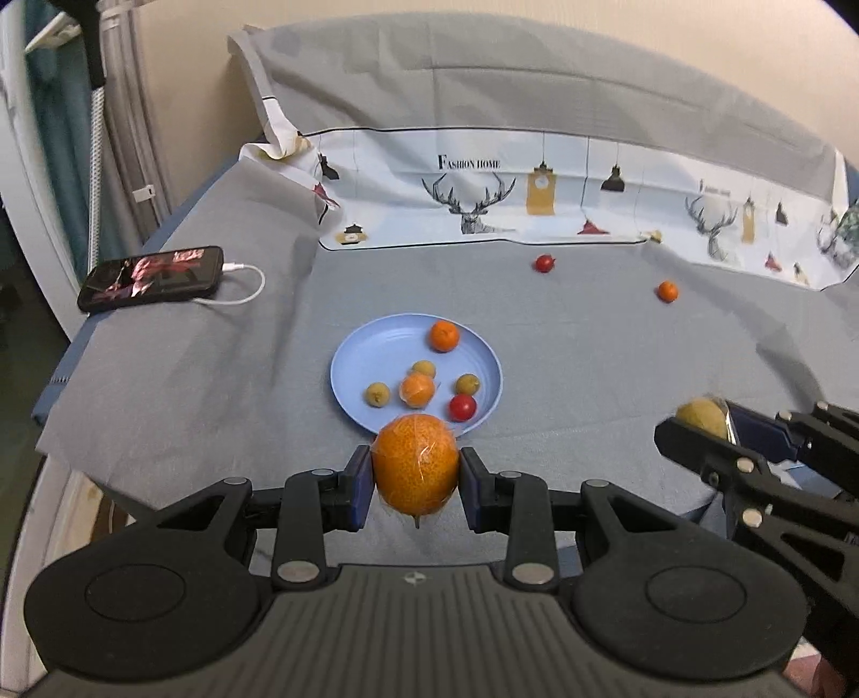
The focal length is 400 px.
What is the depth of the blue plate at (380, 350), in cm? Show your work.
Actual span ≈ 19.9 cm
Edge pixels: (330, 371), (502, 376)
Span in the image = √((502 − 330)² + (376 − 371)²) = 172 px
Distance = focal length × actual span ÷ span in the image = 400 × 19.9 ÷ 172 = 46.3 cm
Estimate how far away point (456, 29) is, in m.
0.56
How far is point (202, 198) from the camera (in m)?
0.43
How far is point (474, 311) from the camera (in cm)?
57.6
